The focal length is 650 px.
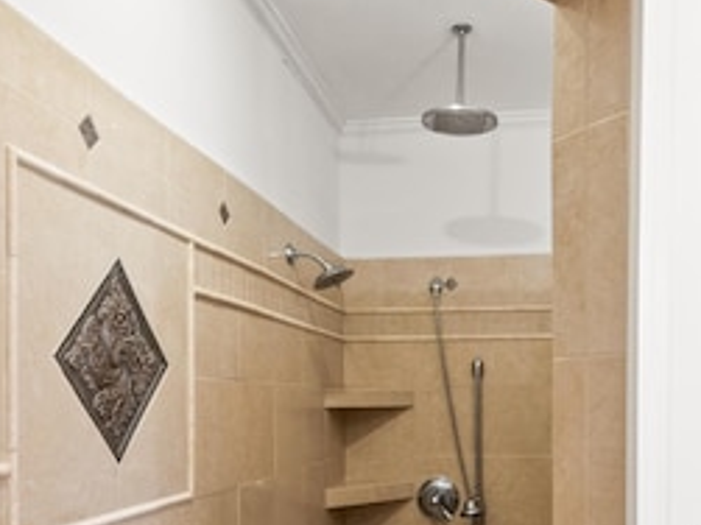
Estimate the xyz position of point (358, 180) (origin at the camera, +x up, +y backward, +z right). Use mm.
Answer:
(325, -2994, 67)

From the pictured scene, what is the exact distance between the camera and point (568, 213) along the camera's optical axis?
1.08 metres

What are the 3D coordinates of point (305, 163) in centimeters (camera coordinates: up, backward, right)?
(33, -255, -14)

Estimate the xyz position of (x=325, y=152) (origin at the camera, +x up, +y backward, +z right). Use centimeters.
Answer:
(41, -283, -7)

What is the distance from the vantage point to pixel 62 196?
1.18m

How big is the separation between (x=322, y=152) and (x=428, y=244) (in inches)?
22.5

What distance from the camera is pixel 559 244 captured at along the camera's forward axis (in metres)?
1.10

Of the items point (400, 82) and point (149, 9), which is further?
point (400, 82)

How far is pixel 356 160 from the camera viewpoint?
9.89 ft

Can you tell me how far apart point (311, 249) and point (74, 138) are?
1.35 meters

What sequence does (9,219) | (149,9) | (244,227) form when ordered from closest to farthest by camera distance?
1. (9,219)
2. (149,9)
3. (244,227)

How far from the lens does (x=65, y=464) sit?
1105 millimetres

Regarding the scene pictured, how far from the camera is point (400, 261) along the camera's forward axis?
2.87m

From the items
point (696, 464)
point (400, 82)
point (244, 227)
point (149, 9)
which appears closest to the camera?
point (696, 464)

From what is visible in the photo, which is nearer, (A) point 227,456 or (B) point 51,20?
(B) point 51,20

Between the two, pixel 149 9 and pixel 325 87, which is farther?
pixel 325 87

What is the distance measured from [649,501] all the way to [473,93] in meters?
2.13

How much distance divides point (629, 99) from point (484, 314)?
1.83 meters

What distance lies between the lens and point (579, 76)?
110 centimetres

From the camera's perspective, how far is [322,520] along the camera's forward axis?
240 cm

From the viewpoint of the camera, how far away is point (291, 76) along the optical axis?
7.97 ft

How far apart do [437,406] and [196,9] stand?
5.55 feet

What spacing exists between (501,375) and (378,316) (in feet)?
1.93
